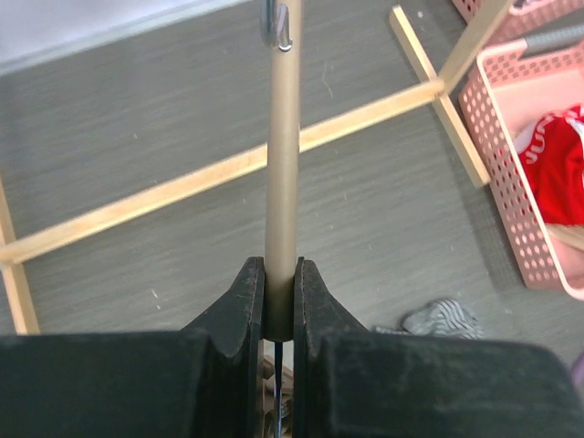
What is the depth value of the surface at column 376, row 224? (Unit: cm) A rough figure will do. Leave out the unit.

51

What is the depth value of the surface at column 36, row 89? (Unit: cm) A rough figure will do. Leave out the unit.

55

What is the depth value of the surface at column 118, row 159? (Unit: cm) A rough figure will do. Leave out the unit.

52

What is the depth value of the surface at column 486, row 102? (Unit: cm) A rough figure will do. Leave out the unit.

47

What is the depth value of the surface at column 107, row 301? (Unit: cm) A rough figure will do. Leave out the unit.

48

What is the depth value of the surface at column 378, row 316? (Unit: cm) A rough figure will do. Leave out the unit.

48

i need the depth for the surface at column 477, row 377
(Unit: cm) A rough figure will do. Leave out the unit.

3

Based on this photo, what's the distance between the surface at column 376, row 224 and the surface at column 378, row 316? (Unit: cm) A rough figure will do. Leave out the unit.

11

